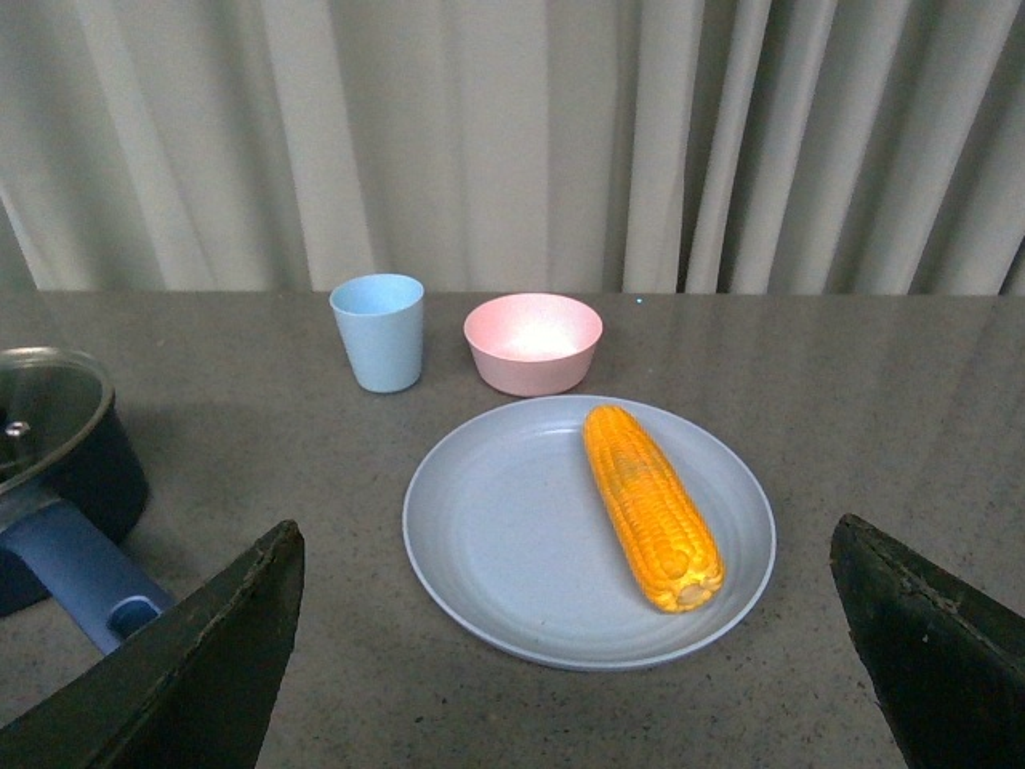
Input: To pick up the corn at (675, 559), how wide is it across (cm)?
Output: 4.7 cm.
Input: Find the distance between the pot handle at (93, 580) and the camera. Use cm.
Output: 27.6 cm.
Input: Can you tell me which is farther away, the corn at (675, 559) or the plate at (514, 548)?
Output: The plate.
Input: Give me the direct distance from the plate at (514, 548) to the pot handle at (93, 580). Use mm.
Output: 221 mm.
